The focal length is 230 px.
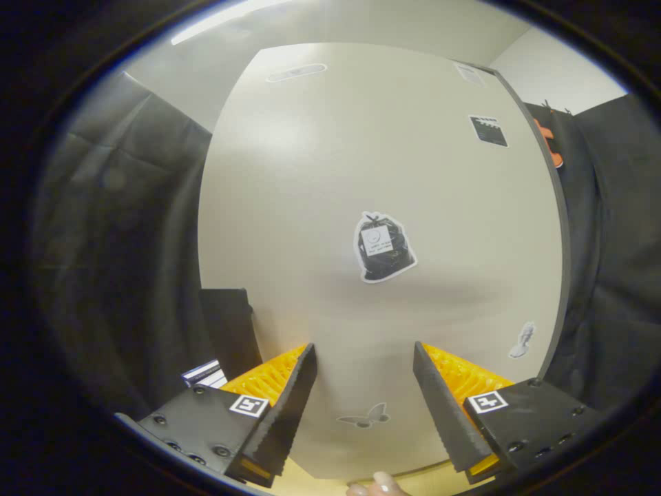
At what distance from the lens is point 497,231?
0.455 feet

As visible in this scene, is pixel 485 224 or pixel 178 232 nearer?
pixel 485 224

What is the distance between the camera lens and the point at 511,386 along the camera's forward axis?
0.052 m

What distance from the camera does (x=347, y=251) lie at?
0.147m

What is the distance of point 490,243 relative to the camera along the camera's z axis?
0.139 m

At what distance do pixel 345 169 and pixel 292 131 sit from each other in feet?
0.197

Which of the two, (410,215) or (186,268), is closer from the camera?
(410,215)

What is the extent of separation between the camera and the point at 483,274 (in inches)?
5.42

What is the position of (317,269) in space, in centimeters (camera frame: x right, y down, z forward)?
(-0.9, 1.6, 14.8)

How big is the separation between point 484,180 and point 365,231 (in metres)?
0.110

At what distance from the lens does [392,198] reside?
5.76 inches

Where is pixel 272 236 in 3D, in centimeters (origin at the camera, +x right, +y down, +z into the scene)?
(-4.0, -0.9, 15.1)

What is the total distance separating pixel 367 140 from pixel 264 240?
0.111m

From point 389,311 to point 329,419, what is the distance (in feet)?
0.439

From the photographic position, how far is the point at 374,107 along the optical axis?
0.497 feet

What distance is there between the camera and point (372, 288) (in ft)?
0.474

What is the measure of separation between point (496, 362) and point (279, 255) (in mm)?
206

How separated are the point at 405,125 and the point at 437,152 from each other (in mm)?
37

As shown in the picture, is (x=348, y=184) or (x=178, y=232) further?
(x=178, y=232)

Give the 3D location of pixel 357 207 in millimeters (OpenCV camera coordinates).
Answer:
(17, -31, 148)

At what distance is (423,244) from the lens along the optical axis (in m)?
0.143
